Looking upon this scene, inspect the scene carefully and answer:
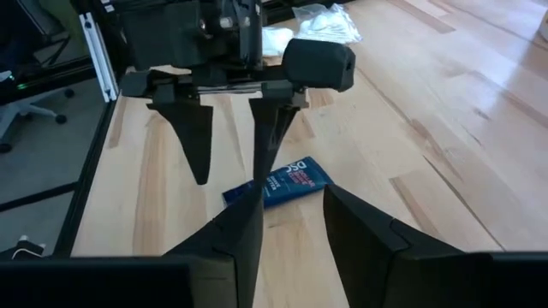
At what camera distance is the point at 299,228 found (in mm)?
246

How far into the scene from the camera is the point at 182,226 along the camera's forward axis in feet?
0.887

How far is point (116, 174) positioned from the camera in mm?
338

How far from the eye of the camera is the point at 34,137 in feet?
6.614

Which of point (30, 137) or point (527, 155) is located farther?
point (30, 137)

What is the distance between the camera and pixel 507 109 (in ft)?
0.953

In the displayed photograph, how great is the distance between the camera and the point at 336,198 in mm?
90

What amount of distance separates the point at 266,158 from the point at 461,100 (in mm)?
248

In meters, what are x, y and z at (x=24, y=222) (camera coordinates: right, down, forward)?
(-1.309, 0.373, 1.455)

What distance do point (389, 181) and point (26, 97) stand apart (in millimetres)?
679

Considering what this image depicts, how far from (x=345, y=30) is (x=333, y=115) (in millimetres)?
188

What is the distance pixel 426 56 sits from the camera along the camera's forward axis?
1.246 feet

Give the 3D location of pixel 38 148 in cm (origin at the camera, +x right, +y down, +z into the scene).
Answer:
(-161.7, -2.7, 190.2)

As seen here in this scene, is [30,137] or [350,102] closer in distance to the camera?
[350,102]

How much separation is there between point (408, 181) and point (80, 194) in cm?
36.0

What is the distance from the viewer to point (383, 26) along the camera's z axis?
17.97 inches

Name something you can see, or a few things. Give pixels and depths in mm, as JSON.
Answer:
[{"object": "small dark blue tube", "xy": [278, 183], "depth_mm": 262}]

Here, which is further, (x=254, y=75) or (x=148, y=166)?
(x=148, y=166)
